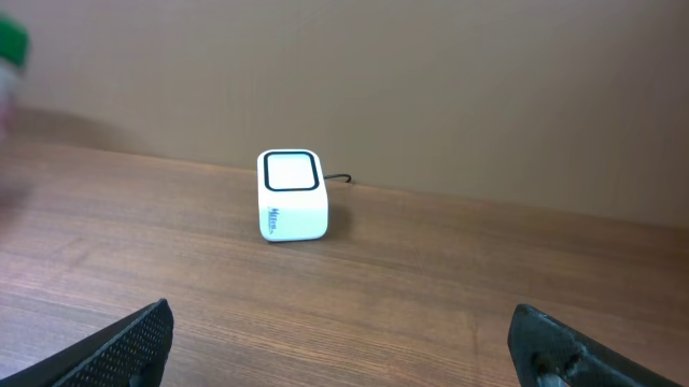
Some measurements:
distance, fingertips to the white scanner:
360 mm.
